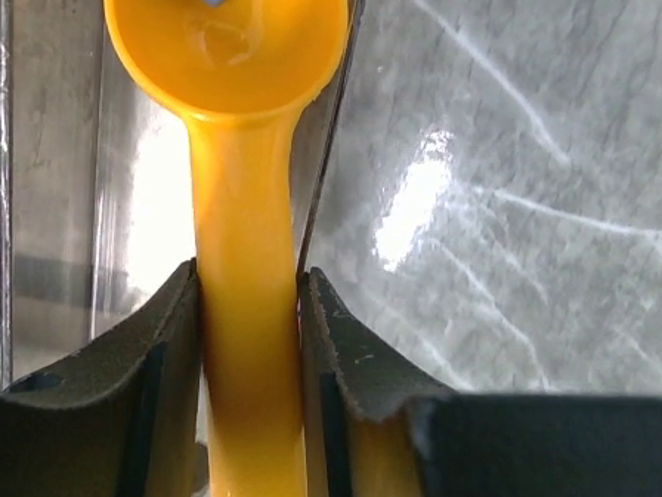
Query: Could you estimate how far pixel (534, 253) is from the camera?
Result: around 20.8 cm
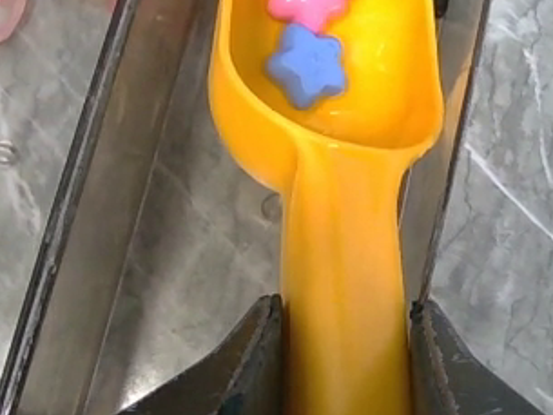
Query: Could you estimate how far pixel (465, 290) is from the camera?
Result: around 20.9 cm
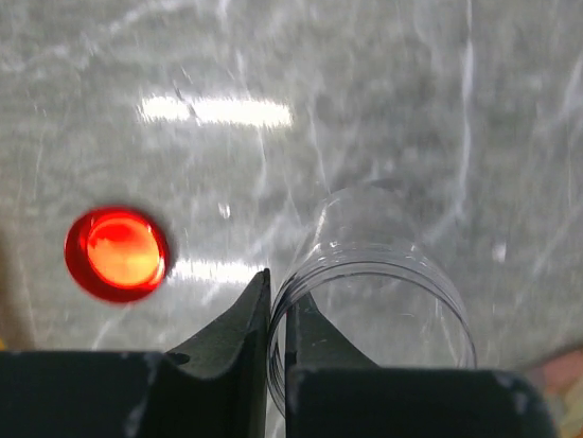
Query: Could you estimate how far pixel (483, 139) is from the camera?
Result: around 24.5 cm
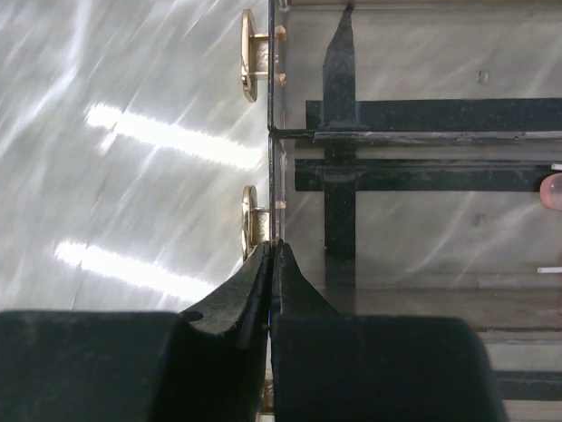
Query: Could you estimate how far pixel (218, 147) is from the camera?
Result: around 20.1 cm
